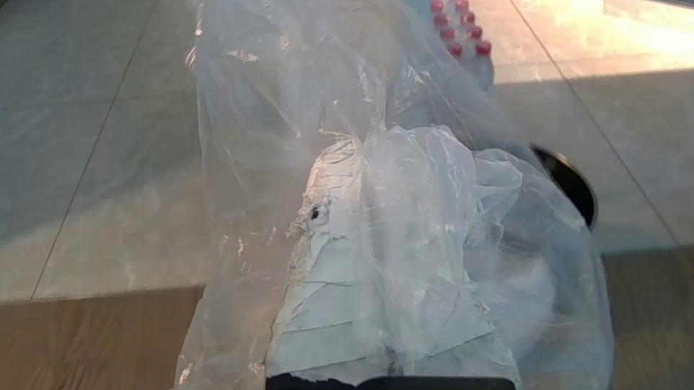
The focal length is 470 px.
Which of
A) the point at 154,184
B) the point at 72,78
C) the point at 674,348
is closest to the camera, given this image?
the point at 674,348

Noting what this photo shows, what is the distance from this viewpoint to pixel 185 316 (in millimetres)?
821

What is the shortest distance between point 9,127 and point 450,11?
117.1 centimetres

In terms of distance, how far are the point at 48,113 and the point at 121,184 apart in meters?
0.404

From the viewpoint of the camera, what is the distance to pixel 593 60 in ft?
4.293

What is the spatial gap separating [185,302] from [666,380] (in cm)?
79.4

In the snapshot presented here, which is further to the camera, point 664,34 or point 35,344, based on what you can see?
point 664,34

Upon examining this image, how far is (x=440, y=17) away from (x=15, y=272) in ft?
3.434

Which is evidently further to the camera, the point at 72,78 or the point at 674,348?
the point at 72,78

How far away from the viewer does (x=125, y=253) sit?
911 mm

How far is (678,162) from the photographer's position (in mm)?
1044

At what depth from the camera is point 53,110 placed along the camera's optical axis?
1224 mm

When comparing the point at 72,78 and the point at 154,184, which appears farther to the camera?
the point at 72,78

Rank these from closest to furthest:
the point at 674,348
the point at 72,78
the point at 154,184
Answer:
the point at 674,348, the point at 154,184, the point at 72,78

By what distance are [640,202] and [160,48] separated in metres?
1.352

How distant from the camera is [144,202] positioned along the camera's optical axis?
1.001 meters

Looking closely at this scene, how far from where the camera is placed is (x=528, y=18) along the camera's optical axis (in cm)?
146.9

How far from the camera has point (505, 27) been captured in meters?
1.433

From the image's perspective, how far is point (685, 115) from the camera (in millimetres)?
1146

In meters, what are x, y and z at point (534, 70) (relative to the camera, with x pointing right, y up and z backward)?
(0.506, 0.338, -1.284)

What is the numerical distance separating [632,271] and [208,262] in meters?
0.783

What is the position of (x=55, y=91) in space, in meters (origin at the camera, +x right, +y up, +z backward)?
(-0.838, 0.297, -1.286)

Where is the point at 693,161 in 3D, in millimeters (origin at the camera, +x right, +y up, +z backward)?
(751, 73, -1043)
